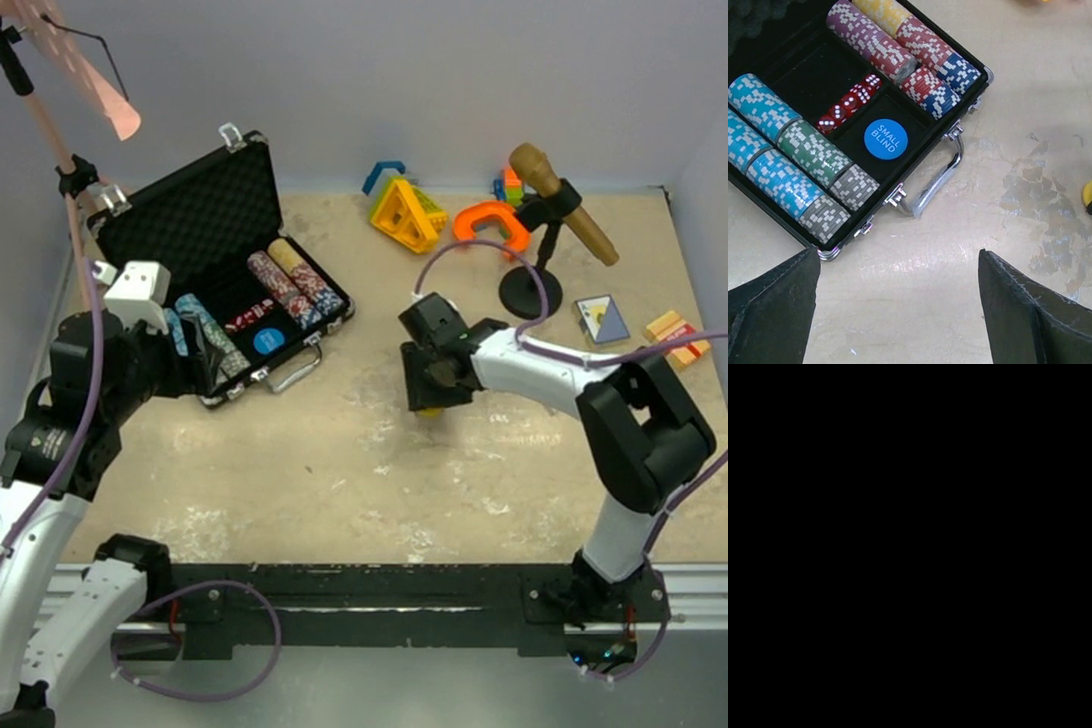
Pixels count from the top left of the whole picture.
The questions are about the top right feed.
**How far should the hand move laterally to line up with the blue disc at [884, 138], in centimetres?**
Left by 2.9 cm

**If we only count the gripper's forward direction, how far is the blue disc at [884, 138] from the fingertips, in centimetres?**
23.6 cm

